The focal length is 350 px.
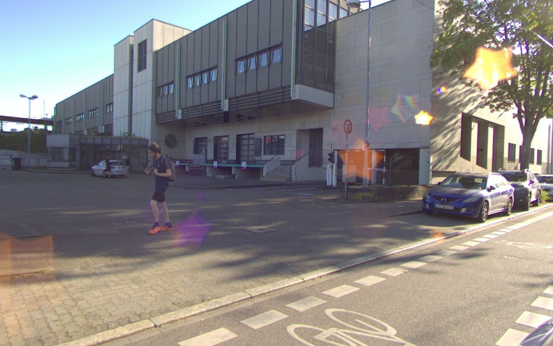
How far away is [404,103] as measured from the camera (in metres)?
22.2

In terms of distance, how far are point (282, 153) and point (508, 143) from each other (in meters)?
19.8

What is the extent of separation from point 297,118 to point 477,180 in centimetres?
1741

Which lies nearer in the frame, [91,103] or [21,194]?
[21,194]

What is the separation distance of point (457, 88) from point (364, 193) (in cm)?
1371

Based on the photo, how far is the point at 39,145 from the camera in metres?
65.1

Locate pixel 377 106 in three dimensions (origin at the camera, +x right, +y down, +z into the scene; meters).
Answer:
(6.53, -4.20, 23.47)

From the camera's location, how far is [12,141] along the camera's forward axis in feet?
204

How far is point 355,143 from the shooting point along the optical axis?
2462 centimetres

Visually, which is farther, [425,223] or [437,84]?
[437,84]

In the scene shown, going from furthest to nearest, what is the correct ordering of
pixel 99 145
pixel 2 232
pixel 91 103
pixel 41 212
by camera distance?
pixel 91 103 → pixel 99 145 → pixel 41 212 → pixel 2 232

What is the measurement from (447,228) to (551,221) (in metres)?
4.60

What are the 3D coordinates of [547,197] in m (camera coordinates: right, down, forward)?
(13.84, 1.20, 19.17)

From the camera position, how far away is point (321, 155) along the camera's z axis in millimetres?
26173

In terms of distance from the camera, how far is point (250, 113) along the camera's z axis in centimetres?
3044

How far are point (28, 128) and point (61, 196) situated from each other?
67912 millimetres

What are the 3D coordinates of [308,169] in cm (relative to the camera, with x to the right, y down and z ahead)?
(227, -23, 2520)

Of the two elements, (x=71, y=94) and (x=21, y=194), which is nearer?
(x=21, y=194)

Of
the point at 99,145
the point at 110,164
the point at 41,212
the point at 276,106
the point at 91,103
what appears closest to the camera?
the point at 41,212

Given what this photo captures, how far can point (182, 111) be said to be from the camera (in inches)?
1344

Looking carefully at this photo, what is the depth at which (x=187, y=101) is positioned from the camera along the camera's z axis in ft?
109

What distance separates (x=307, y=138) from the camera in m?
29.5

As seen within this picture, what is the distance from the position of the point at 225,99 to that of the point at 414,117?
14.6 m
